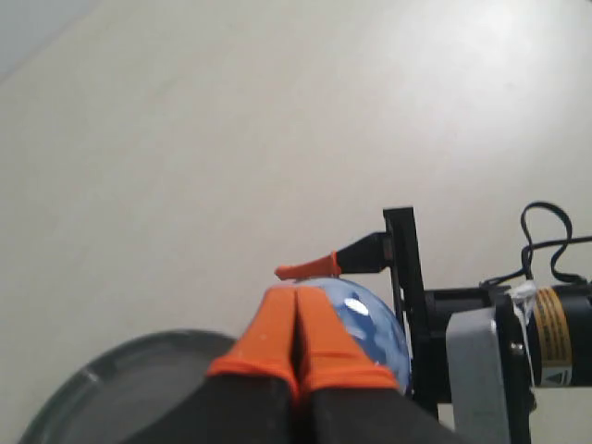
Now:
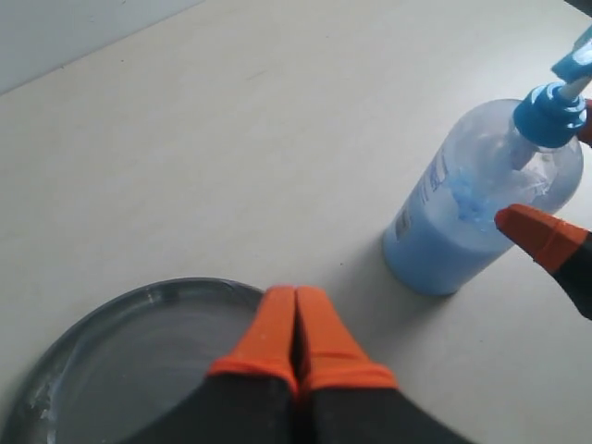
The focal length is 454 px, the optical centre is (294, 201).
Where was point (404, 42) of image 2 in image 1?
[314, 30]
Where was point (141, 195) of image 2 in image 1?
[75, 258]
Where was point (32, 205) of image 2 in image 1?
out of view
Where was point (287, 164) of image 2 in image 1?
[219, 190]
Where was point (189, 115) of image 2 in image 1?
[107, 158]
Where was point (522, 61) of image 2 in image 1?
[431, 29]
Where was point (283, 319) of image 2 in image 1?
on the gripper
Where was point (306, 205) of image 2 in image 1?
[246, 230]
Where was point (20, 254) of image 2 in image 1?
out of view
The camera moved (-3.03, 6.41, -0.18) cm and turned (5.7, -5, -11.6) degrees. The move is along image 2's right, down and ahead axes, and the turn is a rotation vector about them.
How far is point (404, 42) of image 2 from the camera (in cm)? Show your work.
In image 1: (314, 30)
Lens distortion: small
Without the rotation = (314, 30) rotated by (-5.7, 5, 11.6) degrees = (381, 89)
Disparity in y = 89 - 42 = 47 px
Pixels from centre = 89 - 201 = -112 px
Depth = (focal length * move down - pixels from centre * move ahead) / disparity = (454 * 6.41 - (-112) * (-0.18)) / 47 = (2910.14 - 20.16) / 47 = 2889.98 / 47 = 61.5 cm
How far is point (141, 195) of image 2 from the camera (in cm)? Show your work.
In image 1: (75, 258)
Lens distortion: small
Without the rotation = (75, 258) rotated by (-5.7, 5, 11.6) degrees = (108, 261)
Disparity in y = 261 - 195 = 66 px
Pixels from centre = 261 - 201 = 60 px
Depth = (focal length * move down - pixels from centre * move ahead) / disparity = (454 * 6.41 - 60 * (-0.18)) / 66 = (2910.14 - (-10.8)) / 66 = 2920.94 / 66 = 44.3 cm
